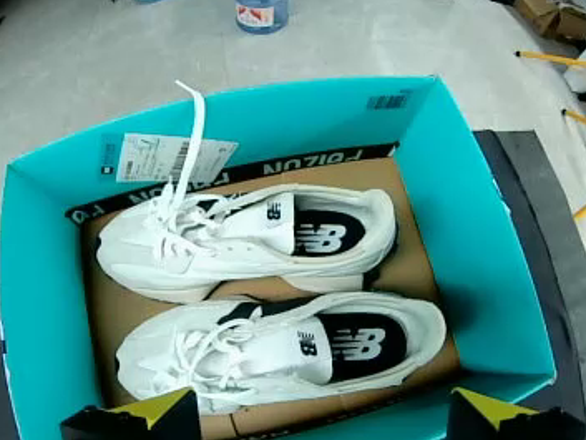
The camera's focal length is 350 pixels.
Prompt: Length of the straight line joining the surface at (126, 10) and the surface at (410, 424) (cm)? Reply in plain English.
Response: Straight-line distance, the surface at (126, 10) to the surface at (410, 424): 238.6 cm.

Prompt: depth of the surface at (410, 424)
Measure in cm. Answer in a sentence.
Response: The distance between the camera and the surface at (410, 424) comes out to 21.8 cm.

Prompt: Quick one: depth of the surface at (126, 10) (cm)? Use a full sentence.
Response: In camera coordinates, the surface at (126, 10) has a depth of 170.9 cm.

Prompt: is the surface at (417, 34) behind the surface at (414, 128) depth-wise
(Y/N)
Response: Y

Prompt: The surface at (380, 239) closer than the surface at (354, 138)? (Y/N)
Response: Y

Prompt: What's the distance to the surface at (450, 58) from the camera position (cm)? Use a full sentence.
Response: Seen from the camera, the surface at (450, 58) lies at a depth of 163.3 cm.

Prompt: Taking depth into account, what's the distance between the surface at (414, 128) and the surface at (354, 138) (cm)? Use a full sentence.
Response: The actual distance between the surface at (414, 128) and the surface at (354, 138) is close to 6.5 cm.

